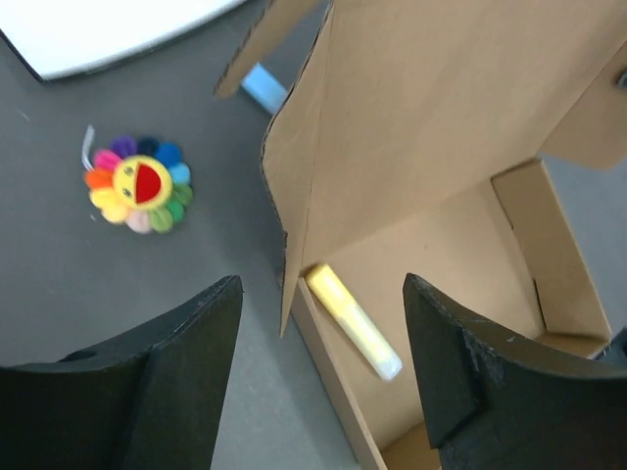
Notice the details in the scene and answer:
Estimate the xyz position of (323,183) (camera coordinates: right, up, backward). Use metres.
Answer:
(0.003, 0.026, -0.192)

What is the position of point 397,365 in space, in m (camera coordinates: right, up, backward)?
(0.068, -0.112, -0.327)

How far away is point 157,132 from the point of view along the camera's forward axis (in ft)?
0.978

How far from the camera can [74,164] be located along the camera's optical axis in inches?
10.90

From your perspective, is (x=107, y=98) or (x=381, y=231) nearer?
(x=107, y=98)

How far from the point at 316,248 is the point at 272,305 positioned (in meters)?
0.085

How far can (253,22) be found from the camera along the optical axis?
334 mm

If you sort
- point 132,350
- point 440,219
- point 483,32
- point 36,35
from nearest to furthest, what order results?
point 132,350 < point 483,32 < point 36,35 < point 440,219

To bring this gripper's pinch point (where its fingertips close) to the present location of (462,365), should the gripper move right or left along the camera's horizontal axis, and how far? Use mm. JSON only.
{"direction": "right", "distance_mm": 32}

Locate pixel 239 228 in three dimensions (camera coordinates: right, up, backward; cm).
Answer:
(-6.5, 0.6, -31.3)

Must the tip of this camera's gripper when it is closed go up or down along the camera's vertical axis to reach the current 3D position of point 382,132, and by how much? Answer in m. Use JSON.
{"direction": "up", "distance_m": 0.069}

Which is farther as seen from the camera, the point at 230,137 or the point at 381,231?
the point at 381,231

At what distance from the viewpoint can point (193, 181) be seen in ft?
0.999

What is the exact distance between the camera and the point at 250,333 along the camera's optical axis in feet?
1.013

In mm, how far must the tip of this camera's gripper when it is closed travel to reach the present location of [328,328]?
192

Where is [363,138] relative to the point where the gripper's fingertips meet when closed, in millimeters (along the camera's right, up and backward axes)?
(20, 65, -30)

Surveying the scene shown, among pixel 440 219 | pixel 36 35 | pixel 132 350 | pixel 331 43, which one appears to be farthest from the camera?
pixel 440 219

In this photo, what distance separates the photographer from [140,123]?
0.967 ft

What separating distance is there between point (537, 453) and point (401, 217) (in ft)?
0.809

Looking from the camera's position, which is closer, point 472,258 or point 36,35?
point 36,35

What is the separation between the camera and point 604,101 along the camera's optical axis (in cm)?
28.6

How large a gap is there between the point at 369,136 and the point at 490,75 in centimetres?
7.6

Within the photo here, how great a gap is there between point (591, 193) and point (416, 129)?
38.4 centimetres

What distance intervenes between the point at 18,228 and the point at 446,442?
297mm

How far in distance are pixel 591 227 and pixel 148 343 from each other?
1.714 ft

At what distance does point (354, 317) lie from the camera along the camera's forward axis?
1.046ft

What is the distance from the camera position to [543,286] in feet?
1.304
